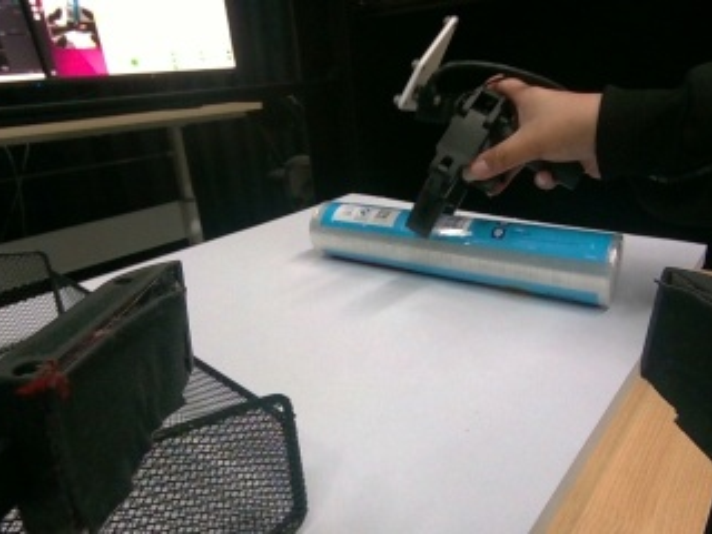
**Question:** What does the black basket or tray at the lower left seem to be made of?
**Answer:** It seems to be made of black metal mesh.

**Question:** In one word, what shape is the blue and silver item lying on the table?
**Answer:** Cylindrical

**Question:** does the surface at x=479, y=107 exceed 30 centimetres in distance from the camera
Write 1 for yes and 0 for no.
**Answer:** 1

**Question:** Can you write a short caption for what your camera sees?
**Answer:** A hand holds a black device over a blue and silver packaged item on a white tabletop.

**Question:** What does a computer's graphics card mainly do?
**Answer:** It mainly processes and renders the images shown on a display.

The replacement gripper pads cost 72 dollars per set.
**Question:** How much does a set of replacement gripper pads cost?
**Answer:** 72 dollars per set

